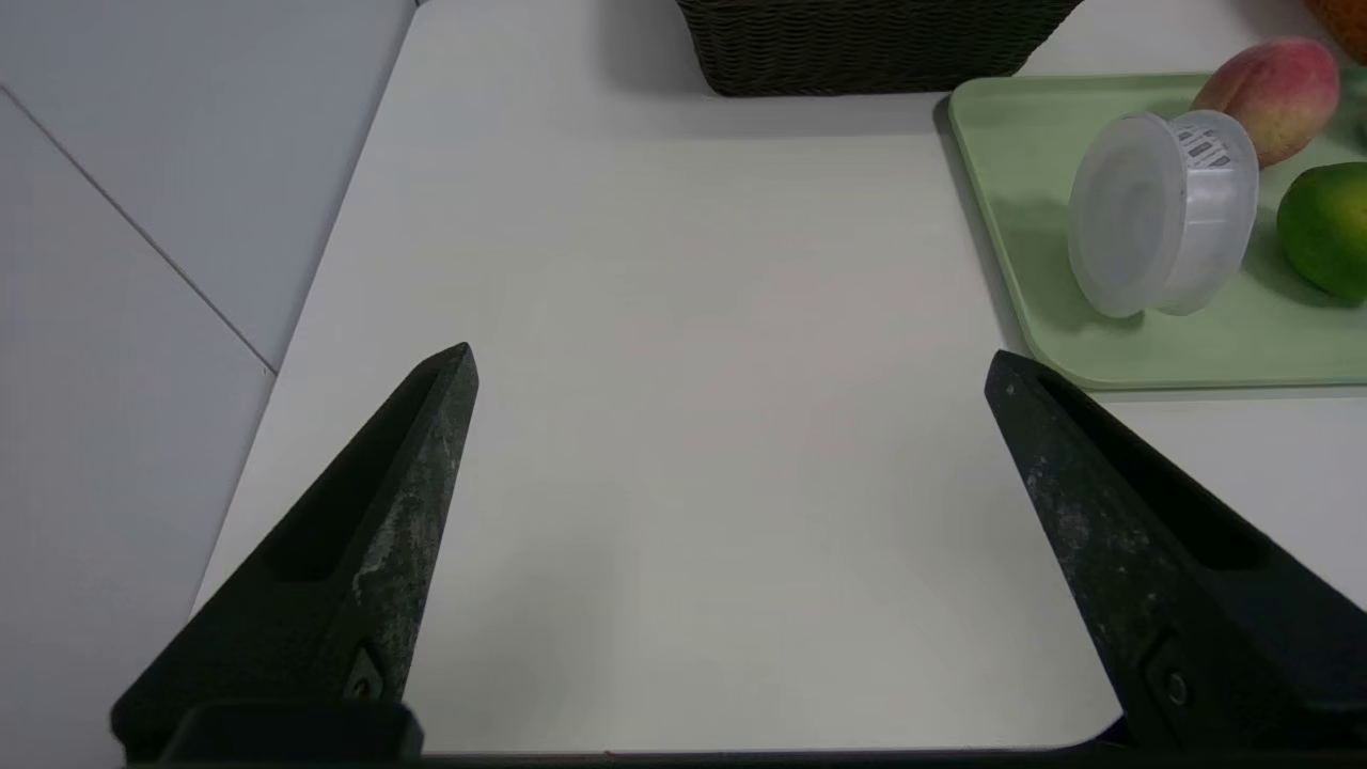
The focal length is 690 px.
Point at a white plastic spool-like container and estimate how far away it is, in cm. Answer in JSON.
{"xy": [1165, 183], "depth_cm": 32.6}
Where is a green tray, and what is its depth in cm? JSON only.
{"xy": [1274, 334], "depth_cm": 38.2}
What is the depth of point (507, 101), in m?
0.526
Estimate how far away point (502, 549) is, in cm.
33.2
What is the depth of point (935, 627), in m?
0.305
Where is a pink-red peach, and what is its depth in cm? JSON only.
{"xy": [1274, 87], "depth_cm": 40.6}
